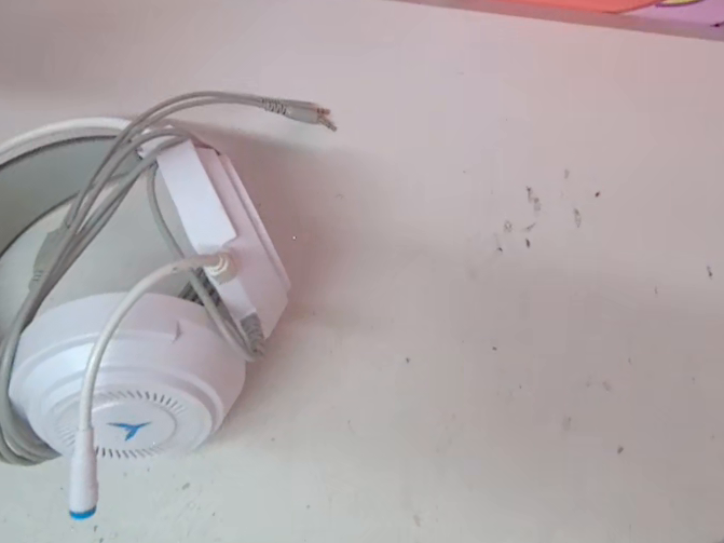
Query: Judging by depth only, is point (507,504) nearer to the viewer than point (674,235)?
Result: yes
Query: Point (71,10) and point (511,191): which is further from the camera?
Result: point (71,10)
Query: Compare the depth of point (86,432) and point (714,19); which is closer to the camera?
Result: point (86,432)
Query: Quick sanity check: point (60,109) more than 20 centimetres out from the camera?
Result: yes
